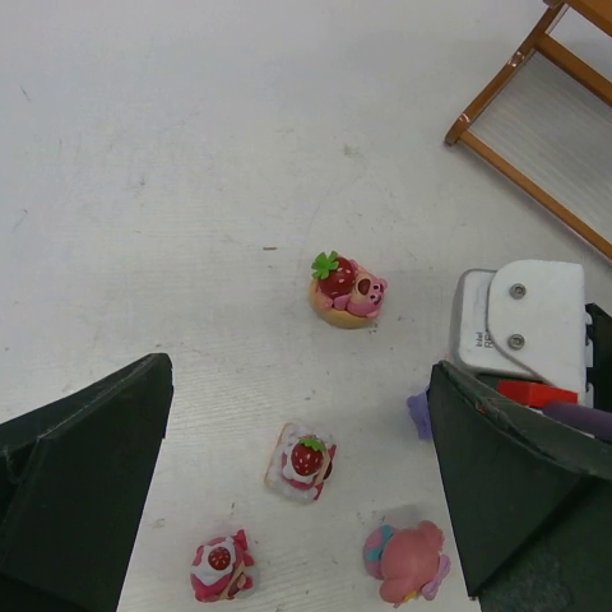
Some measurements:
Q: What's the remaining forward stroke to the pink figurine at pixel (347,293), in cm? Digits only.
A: 17.9
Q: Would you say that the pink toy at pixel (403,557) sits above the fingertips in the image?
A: no
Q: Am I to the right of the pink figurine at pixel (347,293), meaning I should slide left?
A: no
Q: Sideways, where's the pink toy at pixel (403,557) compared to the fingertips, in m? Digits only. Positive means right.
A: 0.064
